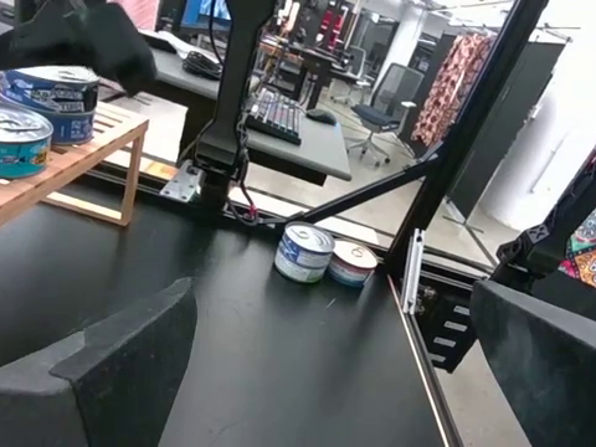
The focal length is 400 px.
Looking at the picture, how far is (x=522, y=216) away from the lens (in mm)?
3836

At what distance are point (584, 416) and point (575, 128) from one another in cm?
420.0

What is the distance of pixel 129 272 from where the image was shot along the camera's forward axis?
518 mm

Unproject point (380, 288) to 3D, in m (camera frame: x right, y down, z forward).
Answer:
(0.142, 0.112, 0.691)

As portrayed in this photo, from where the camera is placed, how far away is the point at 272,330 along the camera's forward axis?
513 millimetres

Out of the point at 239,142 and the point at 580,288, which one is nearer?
the point at 239,142

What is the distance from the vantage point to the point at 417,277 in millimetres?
683

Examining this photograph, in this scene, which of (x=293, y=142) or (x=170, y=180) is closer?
(x=170, y=180)

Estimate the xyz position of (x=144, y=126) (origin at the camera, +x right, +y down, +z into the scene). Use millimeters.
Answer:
(-205, -130, 539)

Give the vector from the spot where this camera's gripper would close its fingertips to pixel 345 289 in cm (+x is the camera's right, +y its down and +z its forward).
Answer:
(6.7, 8.8, 54.2)

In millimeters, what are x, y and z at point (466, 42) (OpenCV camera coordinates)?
(1894, -2033, 4499)

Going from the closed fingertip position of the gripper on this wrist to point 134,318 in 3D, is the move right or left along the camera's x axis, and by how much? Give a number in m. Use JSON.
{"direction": "left", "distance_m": 0.043}

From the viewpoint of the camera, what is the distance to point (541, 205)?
3.695m

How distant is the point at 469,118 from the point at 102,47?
0.539 meters

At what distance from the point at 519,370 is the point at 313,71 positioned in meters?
3.579

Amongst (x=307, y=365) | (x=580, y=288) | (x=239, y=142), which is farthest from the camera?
(x=580, y=288)

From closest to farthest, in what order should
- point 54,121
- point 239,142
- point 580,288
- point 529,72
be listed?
point 54,121
point 239,142
point 580,288
point 529,72

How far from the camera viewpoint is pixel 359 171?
147.93 inches

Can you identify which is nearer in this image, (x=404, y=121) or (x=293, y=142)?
(x=293, y=142)

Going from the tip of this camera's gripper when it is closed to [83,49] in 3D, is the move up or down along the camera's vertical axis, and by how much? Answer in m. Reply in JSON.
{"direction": "up", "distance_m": 0.125}

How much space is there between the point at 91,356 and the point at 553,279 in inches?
118.16

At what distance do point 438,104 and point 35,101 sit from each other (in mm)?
4894

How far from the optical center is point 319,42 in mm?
3860

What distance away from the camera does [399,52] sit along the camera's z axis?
4.896 m

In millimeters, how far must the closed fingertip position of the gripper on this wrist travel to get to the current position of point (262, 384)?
362

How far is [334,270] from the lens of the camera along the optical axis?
65.9 cm

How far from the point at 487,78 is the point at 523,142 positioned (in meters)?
3.735
